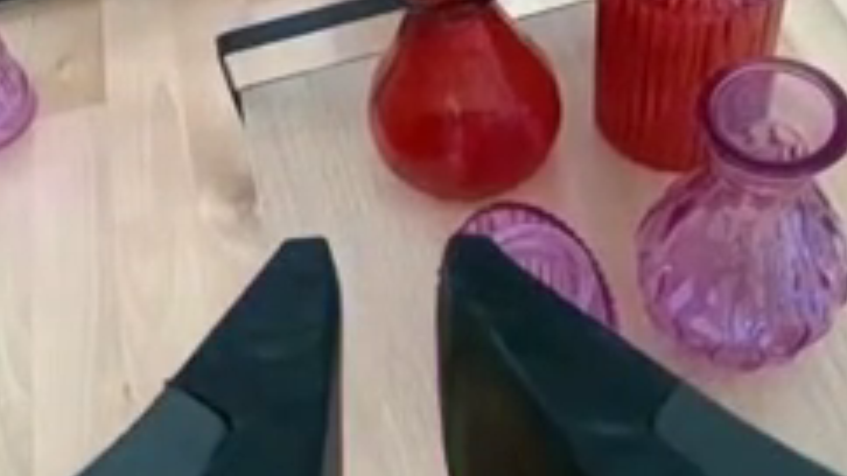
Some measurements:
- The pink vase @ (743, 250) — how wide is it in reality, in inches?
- 2.0 in
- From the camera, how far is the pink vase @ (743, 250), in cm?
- 31.7 cm
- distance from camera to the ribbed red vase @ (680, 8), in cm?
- 35.2 cm
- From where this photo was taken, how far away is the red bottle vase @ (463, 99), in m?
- 0.393 m
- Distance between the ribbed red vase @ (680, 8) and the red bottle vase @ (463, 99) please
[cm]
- 7.8 cm
